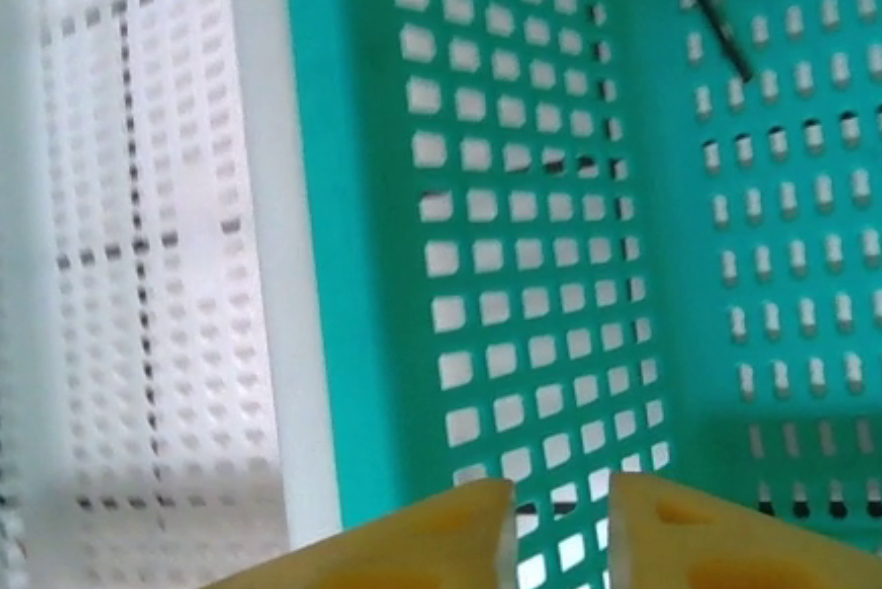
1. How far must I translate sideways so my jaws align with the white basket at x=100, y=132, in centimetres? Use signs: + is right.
-18.3
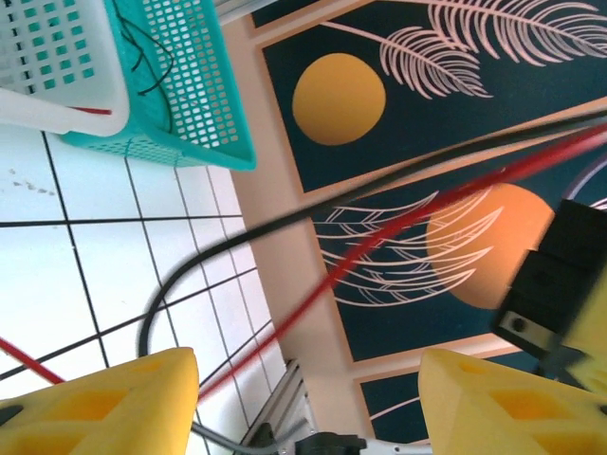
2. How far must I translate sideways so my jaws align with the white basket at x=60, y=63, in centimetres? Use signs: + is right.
-17.2
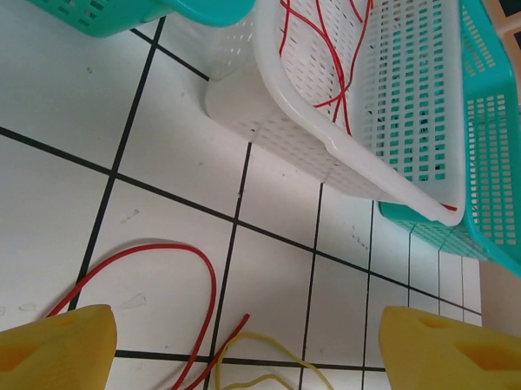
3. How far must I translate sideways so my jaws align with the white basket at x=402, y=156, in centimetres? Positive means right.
16.1
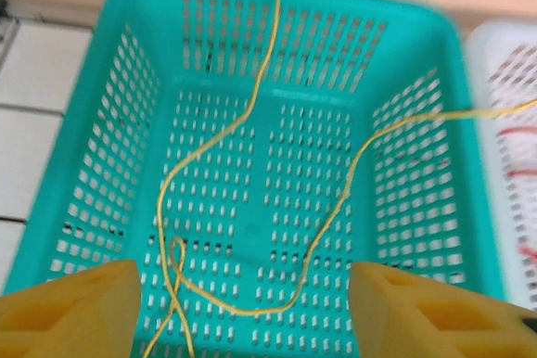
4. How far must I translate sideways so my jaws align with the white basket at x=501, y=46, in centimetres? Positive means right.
19.8
